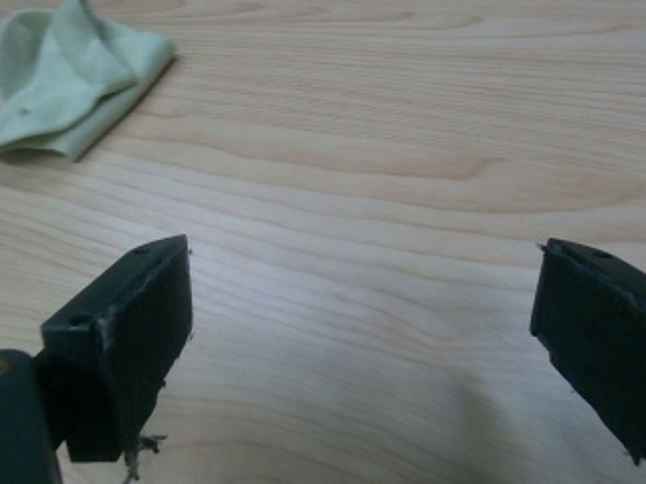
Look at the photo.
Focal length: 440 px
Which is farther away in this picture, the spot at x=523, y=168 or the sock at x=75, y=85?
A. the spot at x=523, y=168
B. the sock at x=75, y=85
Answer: B. the sock at x=75, y=85
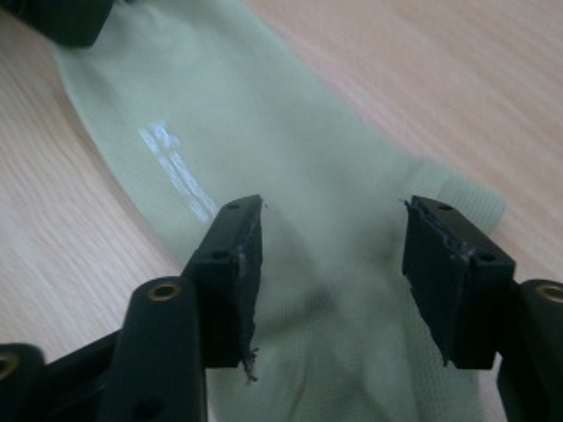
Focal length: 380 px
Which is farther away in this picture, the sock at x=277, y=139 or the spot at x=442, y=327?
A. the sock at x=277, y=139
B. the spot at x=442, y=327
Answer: A. the sock at x=277, y=139
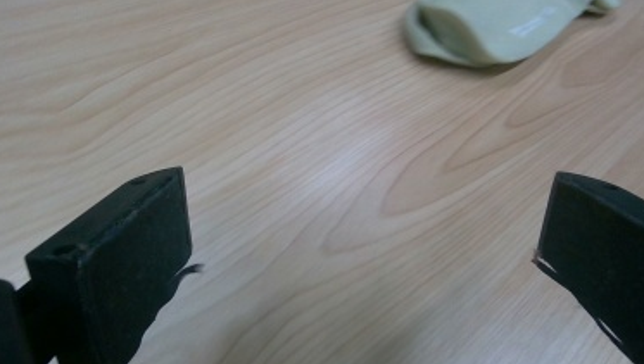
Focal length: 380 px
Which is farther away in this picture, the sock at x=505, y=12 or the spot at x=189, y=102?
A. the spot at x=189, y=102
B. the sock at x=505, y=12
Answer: B. the sock at x=505, y=12
